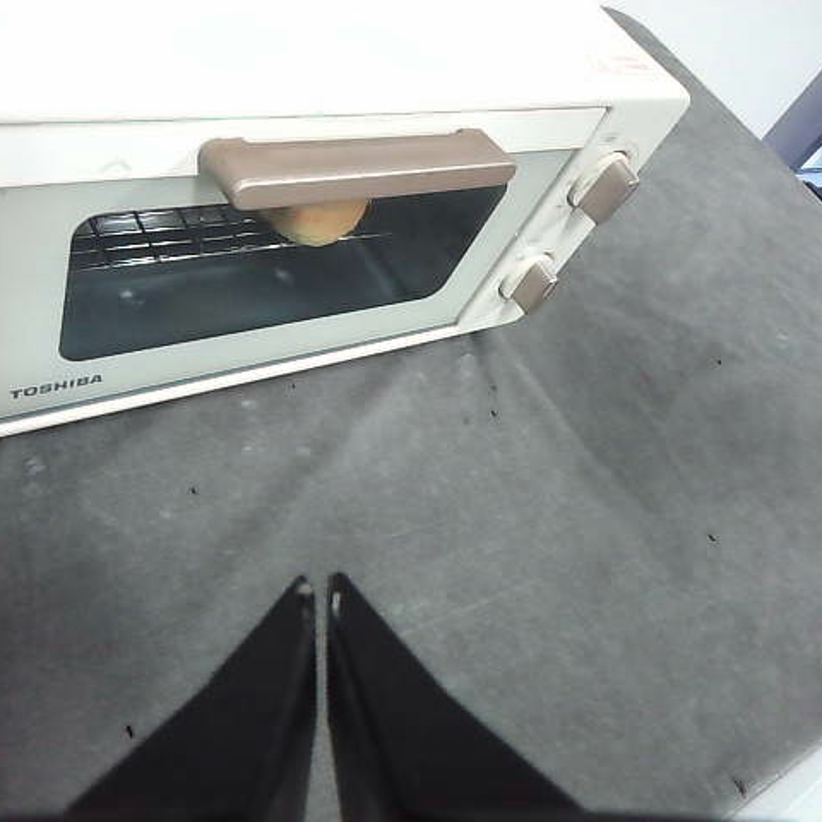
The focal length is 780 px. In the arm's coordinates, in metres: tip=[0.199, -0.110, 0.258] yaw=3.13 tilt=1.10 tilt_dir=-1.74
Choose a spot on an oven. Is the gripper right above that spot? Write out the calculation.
Oven: pixel (19, 291)
Where the gripper would land: below the image
Gap right in the image ≈ -0.088 m
Gap up in the image ≈ 0.163 m
Image right, in the arm's axes = (cos(yaw), sin(yaw)) = (cos(3.13), sin(3.13)) = (-1.000, 0.012)
Image up, in the arm's axes = (-sin(yaw), cos(yaw)) = (-0.012, -1.000)
Move = gap right · image right + gap up · image up = -0.088 · (-1.000, 0.012) + 0.163 · (-0.012, -1.000) = (0.086, -0.164) m
Goal = tip + move = (0.199, -0.110) + (0.086, -0.164) = (0.285, -0.274) m
Distance to move = √(0.086² + (-0.164)²) = 0.185 m
Lined up (within 0.02 m)? 0.185 ≥ 0.02, so no
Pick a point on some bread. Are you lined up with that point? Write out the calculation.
Bread: pixel (324, 221)
Where the gripper would land: below the image
Gap right in the image ≈ 0.032 m
Gap up in the image ≈ 0.252 m
Image right, in the arm's axes = (cos(yaw), sin(yaw)) = (cos(3.13), sin(3.13)) = (-1.000, 0.012)
Image up, in the arm's axes = (-sin(yaw), cos(yaw)) = (-0.012, -1.000)
Move = gap right · image right + gap up · image up = 0.032 · (-1.000, 0.012) + 0.252 · (-0.012, -1.000) = (-0.035, -0.252) m
Goal = tip + move = (0.199, -0.110) + (-0.035, -0.252) = (0.164, -0.362) m
Distance to move = √((-0.035)² + (-0.252)²) = 0.254 m
Lined up (within 0.02 m)? 0.254 ≥ 0.02, so no
